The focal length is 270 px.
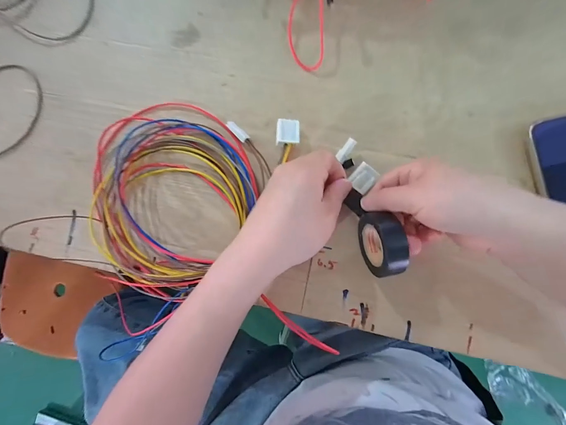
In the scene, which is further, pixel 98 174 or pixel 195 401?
pixel 98 174

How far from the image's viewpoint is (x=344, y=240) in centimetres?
26.9

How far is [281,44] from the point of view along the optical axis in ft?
0.936

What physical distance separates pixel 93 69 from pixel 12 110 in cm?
10.0

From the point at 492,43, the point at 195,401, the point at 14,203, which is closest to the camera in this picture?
the point at 195,401

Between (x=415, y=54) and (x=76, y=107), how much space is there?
365mm

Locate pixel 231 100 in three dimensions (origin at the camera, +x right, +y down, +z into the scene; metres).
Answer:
(-0.055, -0.119, 0.287)

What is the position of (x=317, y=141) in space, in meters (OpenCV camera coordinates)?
(0.035, -0.071, 0.272)

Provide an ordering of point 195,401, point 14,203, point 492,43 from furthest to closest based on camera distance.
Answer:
point 14,203, point 492,43, point 195,401

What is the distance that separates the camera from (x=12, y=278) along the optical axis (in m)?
0.568

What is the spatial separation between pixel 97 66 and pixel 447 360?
22.93 inches

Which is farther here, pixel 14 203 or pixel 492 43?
pixel 14 203

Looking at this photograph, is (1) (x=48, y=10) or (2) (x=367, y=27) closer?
(2) (x=367, y=27)

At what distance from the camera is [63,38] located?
30.8 centimetres

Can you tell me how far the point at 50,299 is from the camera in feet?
1.837

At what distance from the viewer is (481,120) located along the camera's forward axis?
25.9cm

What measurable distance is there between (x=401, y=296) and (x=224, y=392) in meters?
0.280

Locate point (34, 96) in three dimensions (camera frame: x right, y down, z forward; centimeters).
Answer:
(-27.8, -12.9, 30.1)

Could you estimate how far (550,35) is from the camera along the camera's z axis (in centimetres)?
26.3

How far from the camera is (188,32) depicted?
0.967ft

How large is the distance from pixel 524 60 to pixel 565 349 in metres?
0.272

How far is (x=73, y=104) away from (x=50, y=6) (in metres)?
0.122

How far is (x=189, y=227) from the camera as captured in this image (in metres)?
0.287
